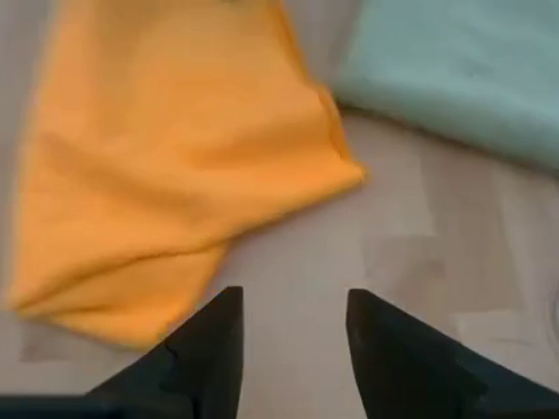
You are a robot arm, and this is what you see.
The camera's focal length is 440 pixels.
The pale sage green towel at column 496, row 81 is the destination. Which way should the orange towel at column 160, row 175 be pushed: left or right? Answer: Right
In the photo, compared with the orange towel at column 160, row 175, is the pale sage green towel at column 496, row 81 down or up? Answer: Up
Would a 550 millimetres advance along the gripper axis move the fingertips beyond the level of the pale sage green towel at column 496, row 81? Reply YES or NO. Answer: YES
